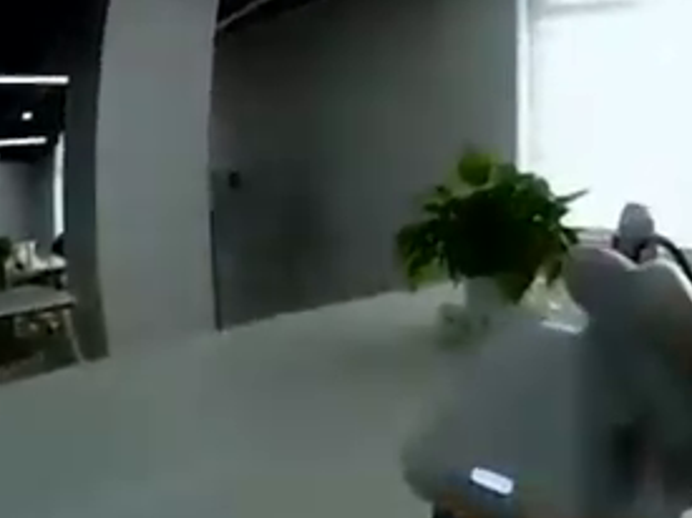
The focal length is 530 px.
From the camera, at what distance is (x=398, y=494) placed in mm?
444

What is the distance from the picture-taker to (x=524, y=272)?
0.94m

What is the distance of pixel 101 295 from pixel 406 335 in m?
1.97

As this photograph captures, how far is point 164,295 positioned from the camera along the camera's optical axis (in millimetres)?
2743

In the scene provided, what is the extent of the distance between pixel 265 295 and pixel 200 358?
2.52 meters

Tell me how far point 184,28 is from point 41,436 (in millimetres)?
2612

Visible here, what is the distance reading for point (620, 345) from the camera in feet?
0.33

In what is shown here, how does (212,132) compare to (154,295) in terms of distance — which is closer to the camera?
(154,295)

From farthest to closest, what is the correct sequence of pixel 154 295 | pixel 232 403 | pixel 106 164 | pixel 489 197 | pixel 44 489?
pixel 154 295
pixel 106 164
pixel 489 197
pixel 232 403
pixel 44 489

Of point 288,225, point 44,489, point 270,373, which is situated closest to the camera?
point 44,489

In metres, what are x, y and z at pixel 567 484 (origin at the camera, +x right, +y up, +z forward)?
(0.043, -0.045, 0.093)

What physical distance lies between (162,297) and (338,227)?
3.454 ft

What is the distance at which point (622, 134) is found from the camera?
2.04m

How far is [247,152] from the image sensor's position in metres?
3.51

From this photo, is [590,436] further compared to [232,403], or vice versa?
[232,403]

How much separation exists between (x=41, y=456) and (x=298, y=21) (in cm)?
317.0

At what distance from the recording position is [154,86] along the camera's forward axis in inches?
102.39

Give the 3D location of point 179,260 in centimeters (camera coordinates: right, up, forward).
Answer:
(-90.6, 0.9, 279.8)

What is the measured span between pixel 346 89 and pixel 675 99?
5.775ft

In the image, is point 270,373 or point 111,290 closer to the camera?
point 270,373

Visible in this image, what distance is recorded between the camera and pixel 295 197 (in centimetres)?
322.6

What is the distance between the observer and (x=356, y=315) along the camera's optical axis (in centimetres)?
127.7

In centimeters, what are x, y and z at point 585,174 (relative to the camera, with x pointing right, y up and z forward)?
(104.3, 39.7, 218.2)
